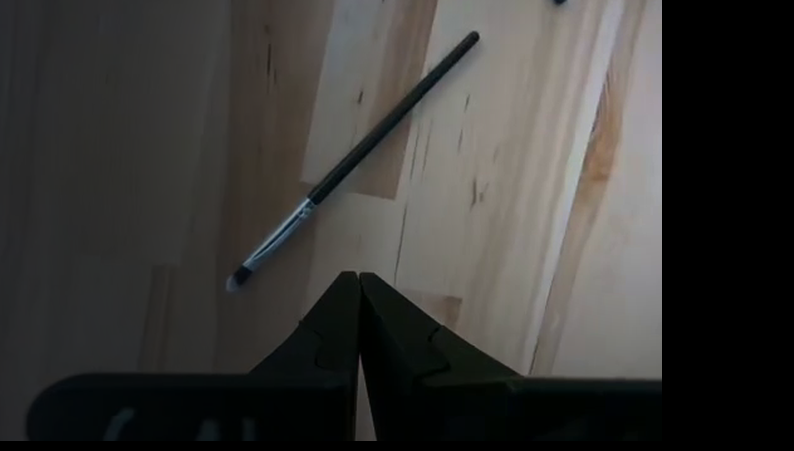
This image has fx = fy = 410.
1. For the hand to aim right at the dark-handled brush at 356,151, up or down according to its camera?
up
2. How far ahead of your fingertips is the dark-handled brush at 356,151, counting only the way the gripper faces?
about 8.2 cm
